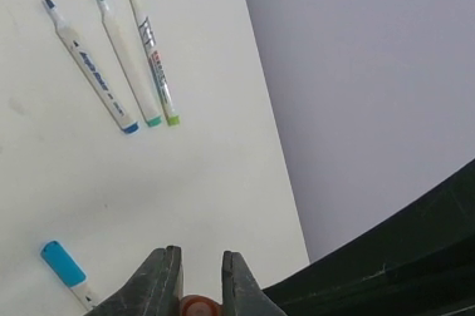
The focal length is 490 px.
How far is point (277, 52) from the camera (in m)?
0.721
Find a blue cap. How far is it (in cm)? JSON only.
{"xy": [53, 252], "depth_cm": 29.7}
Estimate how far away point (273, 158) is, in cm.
66.6
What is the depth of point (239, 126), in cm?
58.2
